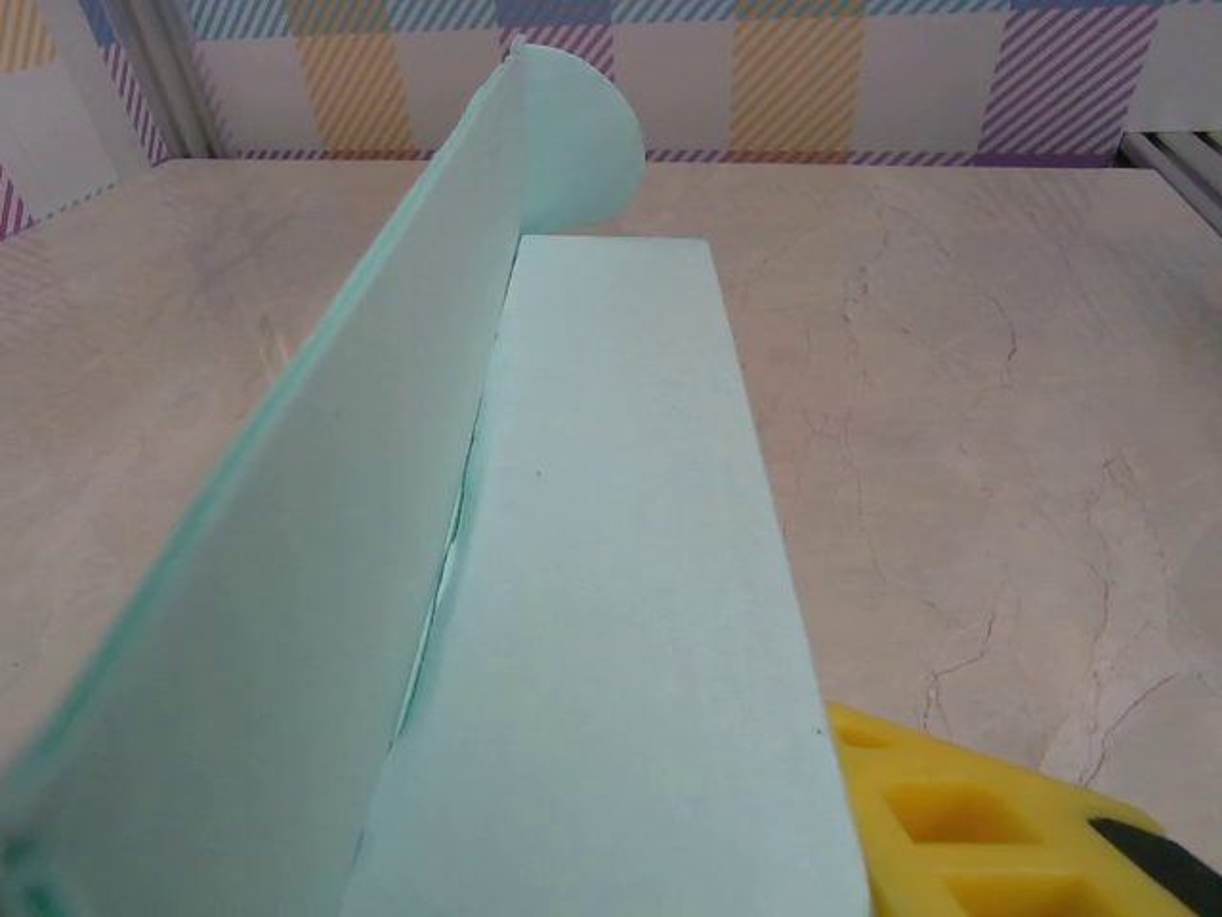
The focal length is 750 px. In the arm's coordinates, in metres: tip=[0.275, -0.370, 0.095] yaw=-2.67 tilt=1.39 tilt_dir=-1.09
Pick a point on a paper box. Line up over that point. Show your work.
Paper box: pixel (611, 574)
Where the gripper would land: (606, 744)
Gap right in the image ≈ 0.003 m
Gap up in the image ≈ 0.002 m
Image right, in the arm's axes = (cos(yaw), sin(yaw)) = (cos(-2.67), sin(-2.67)) = (-0.891, -0.454)
Image up, in the arm's axes = (-sin(yaw), cos(yaw)) = (0.454, -0.891)
Move = gap right × image right + gap up × image up = 0.003 × (-0.891, -0.454) + 0.002 × (0.454, -0.891) = (-0.002, -0.003) m
Goal = tip + move = (0.275, -0.370) + (-0.002, -0.003) = (0.273, -0.373) m
Distance to move = √((-0.002)² + (-0.003)²) = 0.004 m
Already lined up (within 0.02 m)? 0.004 < 0.02, so yes
